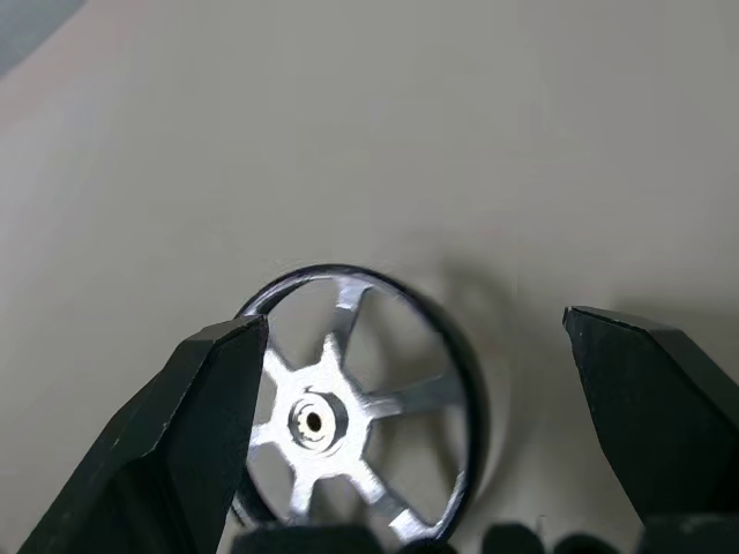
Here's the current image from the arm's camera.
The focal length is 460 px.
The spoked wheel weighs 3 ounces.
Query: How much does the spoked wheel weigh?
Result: 3 ounces
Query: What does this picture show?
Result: A shiny silver spoked wheel with a black outer rim is on a plain greyish surface, with dark gripper fingers at the edges of the view.
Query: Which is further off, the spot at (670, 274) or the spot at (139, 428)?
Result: the spot at (670, 274)
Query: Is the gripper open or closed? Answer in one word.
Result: Open
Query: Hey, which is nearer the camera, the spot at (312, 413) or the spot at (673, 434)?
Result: the spot at (673, 434)
